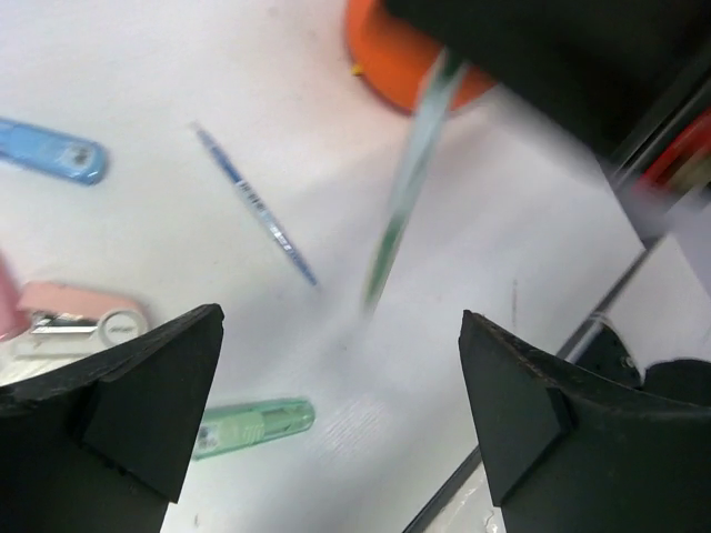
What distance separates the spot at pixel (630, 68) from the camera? Roughly 10.2 cm.
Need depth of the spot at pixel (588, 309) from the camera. 46.0 cm from the camera.
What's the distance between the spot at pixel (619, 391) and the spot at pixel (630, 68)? 7.5 cm
